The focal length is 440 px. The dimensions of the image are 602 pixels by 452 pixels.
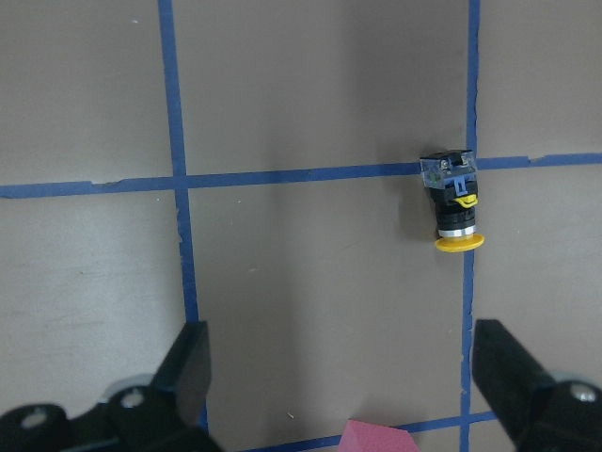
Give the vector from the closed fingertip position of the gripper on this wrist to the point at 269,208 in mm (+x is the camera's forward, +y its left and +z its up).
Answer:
(188, 42, 51)

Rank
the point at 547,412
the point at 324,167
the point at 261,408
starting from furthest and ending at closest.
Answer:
the point at 261,408 > the point at 324,167 > the point at 547,412

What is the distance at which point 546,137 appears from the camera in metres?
0.377

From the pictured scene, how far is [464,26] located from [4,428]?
37.6cm

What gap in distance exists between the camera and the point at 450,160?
1.086 feet

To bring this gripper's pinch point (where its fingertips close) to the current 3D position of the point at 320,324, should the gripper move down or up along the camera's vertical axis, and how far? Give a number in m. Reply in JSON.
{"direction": "down", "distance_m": 0.045}

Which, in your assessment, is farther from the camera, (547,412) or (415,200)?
(415,200)

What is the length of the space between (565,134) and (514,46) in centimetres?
8.9

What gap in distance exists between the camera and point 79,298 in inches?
13.14

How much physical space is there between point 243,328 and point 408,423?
17.9cm

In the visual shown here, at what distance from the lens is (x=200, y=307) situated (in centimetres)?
35.1

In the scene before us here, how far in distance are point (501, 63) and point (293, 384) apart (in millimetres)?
318

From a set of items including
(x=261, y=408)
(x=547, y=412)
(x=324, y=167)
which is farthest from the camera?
(x=261, y=408)

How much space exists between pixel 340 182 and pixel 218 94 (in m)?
0.115

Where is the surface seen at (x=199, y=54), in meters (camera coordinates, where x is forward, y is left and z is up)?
(0.320, 0.079, 0.124)

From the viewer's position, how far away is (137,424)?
3.53 inches

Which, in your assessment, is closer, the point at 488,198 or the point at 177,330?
the point at 177,330

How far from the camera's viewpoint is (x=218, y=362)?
361 mm

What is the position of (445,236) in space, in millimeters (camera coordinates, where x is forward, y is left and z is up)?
(352, -109, -10)

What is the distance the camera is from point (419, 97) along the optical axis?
35.3 centimetres

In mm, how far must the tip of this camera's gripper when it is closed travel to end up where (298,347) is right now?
222

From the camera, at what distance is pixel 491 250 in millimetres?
386

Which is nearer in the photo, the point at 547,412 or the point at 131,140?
the point at 547,412

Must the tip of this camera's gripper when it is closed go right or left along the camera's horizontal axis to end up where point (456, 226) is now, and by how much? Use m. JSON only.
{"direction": "right", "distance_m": 0.104}

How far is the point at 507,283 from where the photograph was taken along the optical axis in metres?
0.395

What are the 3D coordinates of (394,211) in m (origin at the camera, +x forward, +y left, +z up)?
(0.365, -0.071, 0.011)
